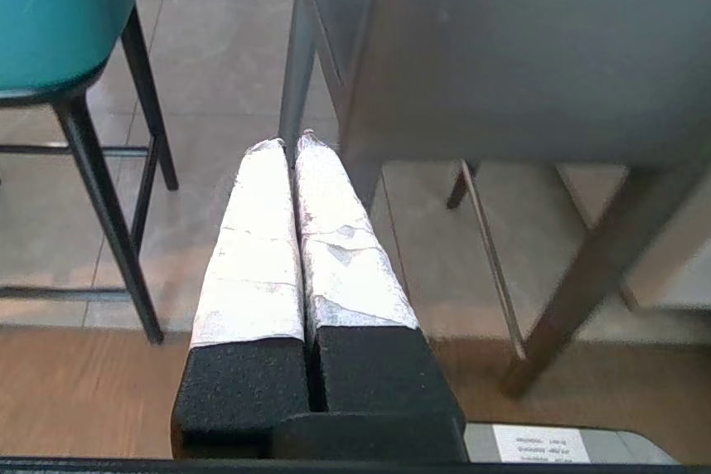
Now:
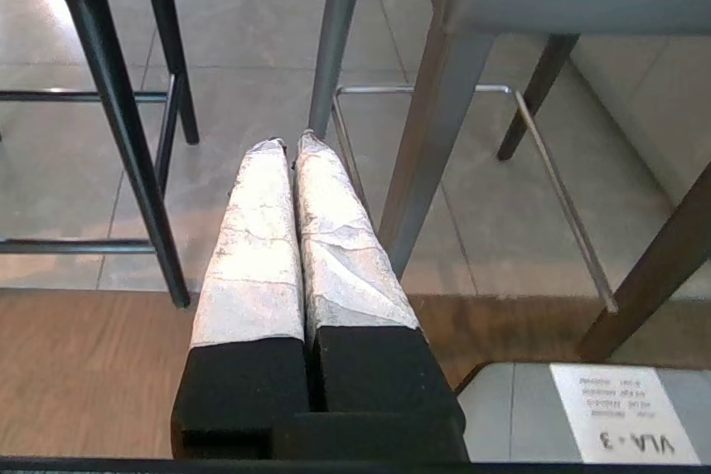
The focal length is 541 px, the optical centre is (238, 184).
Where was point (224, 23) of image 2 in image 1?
[207, 70]
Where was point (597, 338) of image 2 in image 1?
[516, 376]
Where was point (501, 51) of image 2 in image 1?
hidden
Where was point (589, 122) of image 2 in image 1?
[531, 173]
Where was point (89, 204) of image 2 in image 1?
[77, 246]
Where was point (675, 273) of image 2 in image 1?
[566, 329]
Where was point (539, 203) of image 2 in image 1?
[480, 250]
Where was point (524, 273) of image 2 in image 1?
[460, 315]
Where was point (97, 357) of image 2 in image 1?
[81, 388]
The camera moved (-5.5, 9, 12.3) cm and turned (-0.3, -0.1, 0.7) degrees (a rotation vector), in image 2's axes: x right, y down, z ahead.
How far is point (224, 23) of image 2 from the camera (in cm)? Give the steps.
Same point in image 1: (207, 70)
Lens distortion: small
Without the rotation = (207, 70) rotated by (0.3, 0.1, -0.7) degrees = (207, 67)
Disparity in y = 67 - 23 = 44 px
Pixels from centre = 67 - 184 = -117 px
Depth = (focal length * move down - pixels from centre * move ahead) / disparity = (541 * 9 - (-117) * 12.3) / 44 = (4869 - (-1439.1)) / 44 = 6308.1 / 44 = 143.4 cm
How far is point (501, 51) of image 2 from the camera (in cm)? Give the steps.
Same point in image 1: hidden, so can't triangulate
Depth ~ 133.8 cm
